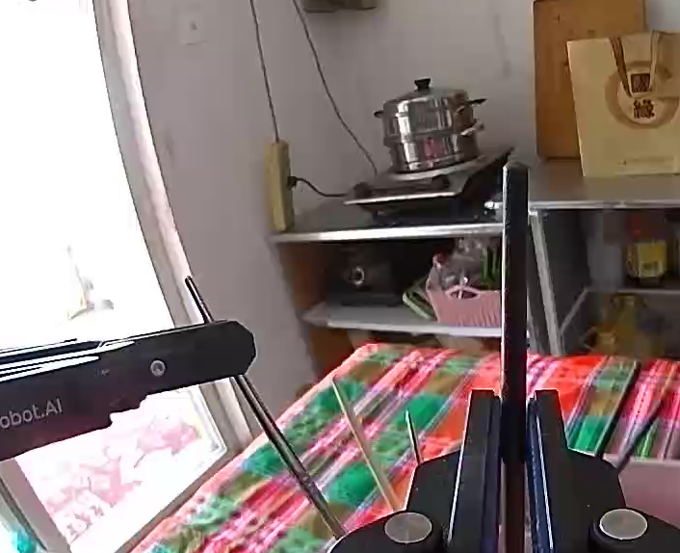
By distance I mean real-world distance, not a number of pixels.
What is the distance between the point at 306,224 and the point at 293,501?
44.76 inches

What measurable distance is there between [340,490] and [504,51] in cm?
138.4

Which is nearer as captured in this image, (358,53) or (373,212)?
(373,212)

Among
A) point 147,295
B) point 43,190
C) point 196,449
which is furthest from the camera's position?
point 43,190

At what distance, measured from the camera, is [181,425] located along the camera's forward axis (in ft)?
6.468

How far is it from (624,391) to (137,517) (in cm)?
147.5

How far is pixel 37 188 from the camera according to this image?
2420 mm

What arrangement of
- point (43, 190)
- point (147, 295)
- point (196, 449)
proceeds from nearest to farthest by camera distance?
point (147, 295), point (196, 449), point (43, 190)

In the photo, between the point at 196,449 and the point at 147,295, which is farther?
the point at 196,449

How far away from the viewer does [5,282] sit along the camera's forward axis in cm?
298.8

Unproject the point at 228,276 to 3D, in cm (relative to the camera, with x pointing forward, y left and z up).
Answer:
(155.5, 29.7, 0.0)

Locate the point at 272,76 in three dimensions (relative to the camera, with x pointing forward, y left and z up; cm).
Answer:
(159.2, 20.9, 54.6)

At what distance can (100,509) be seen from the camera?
1.666m

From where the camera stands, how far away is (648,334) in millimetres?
1463

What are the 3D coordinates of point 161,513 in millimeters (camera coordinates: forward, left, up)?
(1537, 539, -651)

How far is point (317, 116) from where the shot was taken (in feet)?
5.694

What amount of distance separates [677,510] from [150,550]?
1.530ft

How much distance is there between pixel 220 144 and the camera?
4.925ft

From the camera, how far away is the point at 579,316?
4.717ft

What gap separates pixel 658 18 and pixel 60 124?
2.229 m

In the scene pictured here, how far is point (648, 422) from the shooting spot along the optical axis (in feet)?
1.562

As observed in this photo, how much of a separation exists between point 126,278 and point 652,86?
4.658ft
